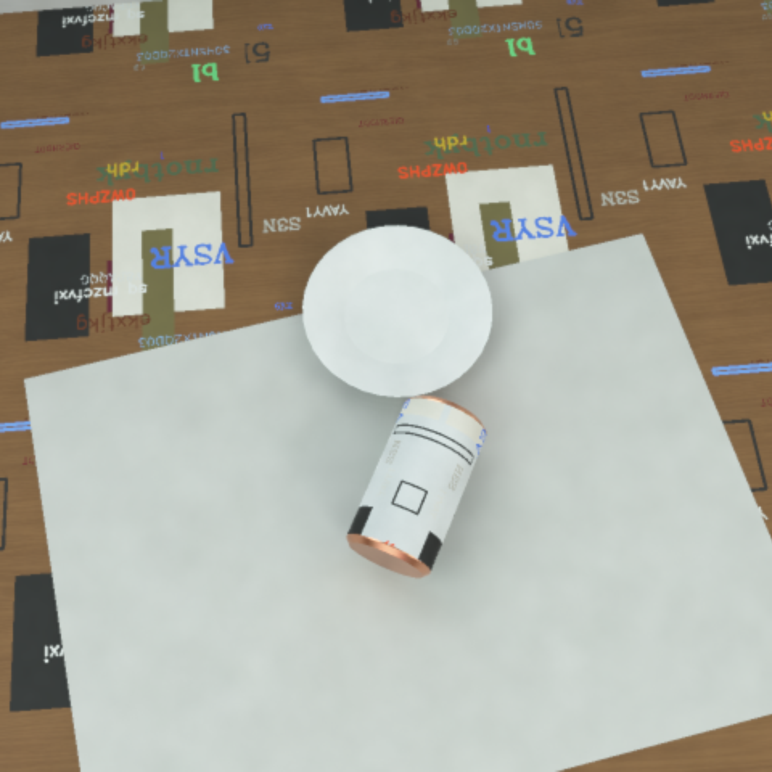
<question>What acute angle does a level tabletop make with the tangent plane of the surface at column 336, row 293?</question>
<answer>25 deg</answer>
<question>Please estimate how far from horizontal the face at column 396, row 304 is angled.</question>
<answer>0 deg</answer>
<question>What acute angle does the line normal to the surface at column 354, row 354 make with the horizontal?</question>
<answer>66 deg</answer>
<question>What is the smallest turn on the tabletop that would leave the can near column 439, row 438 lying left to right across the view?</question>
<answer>67 deg</answer>
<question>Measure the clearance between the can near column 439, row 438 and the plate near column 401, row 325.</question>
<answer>0.4 inches</answer>
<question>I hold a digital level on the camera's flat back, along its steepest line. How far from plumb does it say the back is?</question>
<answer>69 deg</answer>
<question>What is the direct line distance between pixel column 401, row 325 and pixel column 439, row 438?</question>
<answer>5.3 inches</answer>
